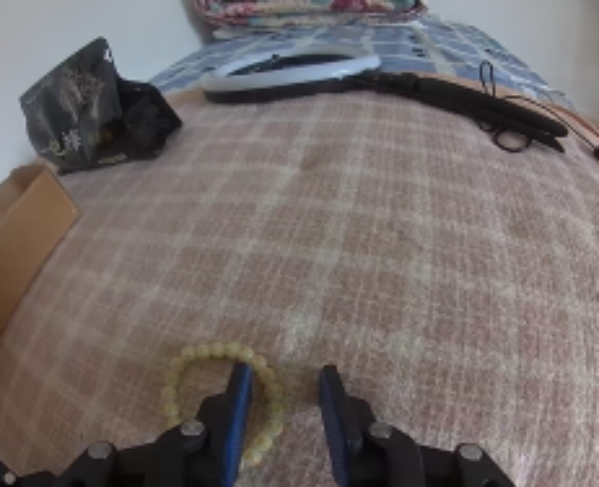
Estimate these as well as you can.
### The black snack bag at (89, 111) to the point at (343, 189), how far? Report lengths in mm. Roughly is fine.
280

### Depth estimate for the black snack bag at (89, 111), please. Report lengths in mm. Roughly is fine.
251

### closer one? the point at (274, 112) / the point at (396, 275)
point at (396, 275)

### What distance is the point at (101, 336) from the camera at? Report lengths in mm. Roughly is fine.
146

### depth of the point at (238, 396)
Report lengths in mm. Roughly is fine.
87

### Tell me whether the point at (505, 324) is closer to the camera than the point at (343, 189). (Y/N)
Y

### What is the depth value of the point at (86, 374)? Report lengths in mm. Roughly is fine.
131

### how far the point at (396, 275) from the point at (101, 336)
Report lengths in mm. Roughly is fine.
168

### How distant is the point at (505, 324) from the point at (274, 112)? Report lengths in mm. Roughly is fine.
276

